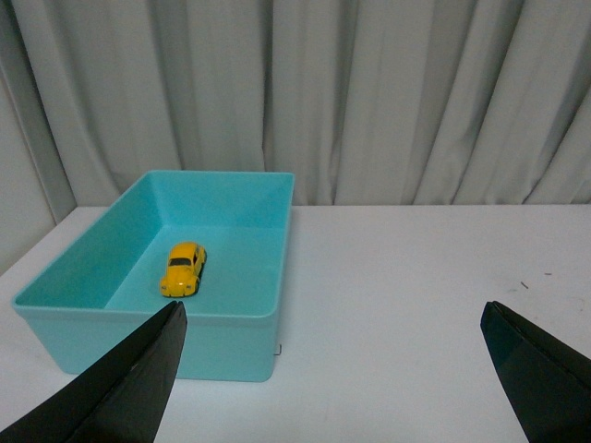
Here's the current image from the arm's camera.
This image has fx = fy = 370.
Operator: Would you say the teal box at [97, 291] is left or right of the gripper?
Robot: Left.
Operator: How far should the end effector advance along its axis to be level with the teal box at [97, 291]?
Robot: 26.2 cm.
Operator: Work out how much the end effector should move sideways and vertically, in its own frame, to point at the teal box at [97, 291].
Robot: Left 24.4 cm, down 21.5 cm.
